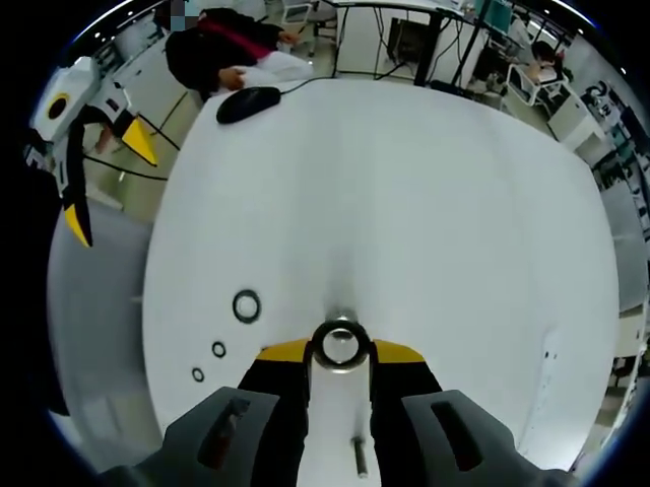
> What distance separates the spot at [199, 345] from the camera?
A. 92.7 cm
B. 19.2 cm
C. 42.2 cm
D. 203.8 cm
B.
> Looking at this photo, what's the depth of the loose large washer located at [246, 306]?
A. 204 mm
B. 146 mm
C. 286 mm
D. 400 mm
A.
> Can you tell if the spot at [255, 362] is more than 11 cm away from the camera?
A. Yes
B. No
B.
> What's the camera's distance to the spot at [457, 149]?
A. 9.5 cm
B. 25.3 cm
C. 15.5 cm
B.
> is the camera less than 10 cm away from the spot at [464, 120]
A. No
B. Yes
A.
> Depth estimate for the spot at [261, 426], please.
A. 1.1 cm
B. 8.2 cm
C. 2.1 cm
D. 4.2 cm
D.
